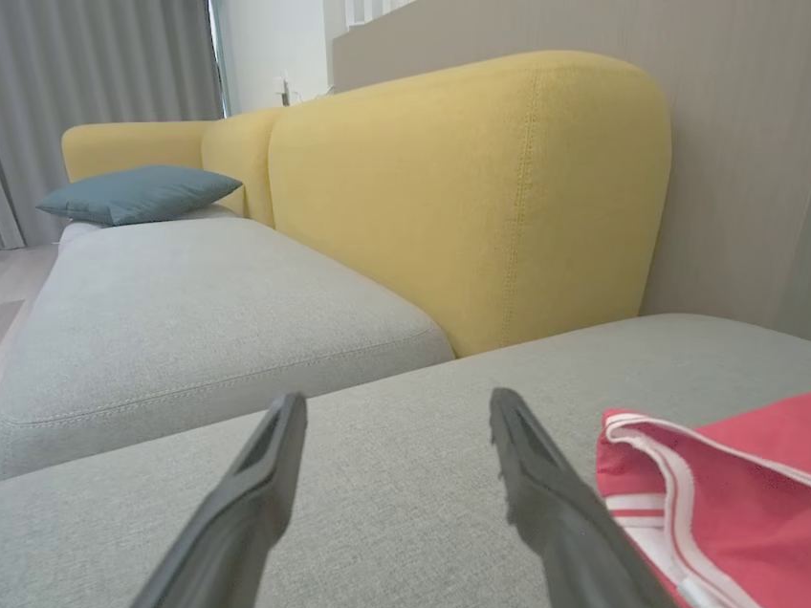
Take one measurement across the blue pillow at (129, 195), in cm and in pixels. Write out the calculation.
Real size ≈ 66.3 cm
Opposite edges: (37, 205), (241, 184)
Apparent size = √((241 − 37)² + (205 − 184)²) = 205 px
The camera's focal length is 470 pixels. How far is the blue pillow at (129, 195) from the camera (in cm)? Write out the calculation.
Depth = focal length × real size / apparent size = 470 × 66.3 / 205 = 152.0 cm
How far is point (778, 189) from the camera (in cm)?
58.0
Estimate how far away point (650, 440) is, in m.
0.214
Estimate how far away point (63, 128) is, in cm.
281.1
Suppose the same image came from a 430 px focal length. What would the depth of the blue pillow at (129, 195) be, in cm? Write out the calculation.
Depth = focal length × real size / apparent size = 430 × 66.3 / 205 = 139.1 cm
